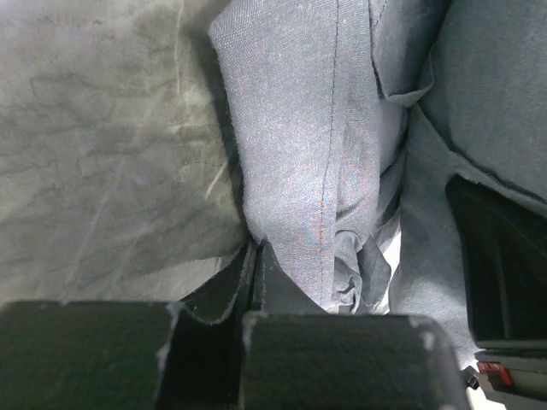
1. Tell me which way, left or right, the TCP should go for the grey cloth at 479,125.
To grasp the grey cloth at 479,125, the jaws have to slide right.
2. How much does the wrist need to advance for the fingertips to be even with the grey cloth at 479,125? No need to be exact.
Depth-wise, along the approach, the grey cloth at 479,125 lies in front of the fingers by 3 centimeters.
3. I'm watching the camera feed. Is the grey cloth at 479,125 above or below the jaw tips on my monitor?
In the image, the grey cloth at 479,125 is above the jaw tips.
